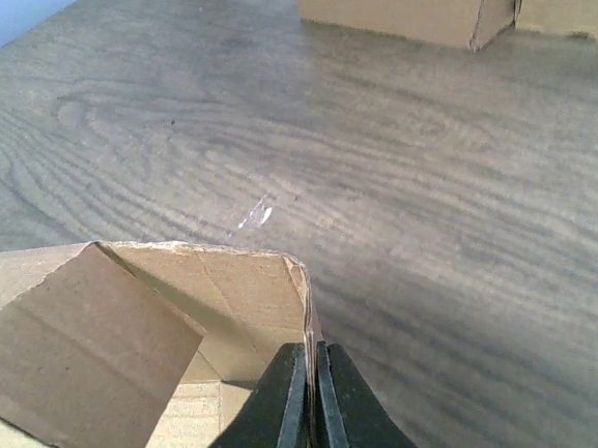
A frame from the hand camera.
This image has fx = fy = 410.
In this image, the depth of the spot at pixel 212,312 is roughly 0.13 m.
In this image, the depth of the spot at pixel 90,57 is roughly 0.45 m.
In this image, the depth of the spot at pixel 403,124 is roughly 0.28 m.
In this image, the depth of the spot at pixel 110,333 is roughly 0.10 m.
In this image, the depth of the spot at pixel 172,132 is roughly 0.33 m.
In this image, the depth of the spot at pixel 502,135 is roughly 0.26 m.
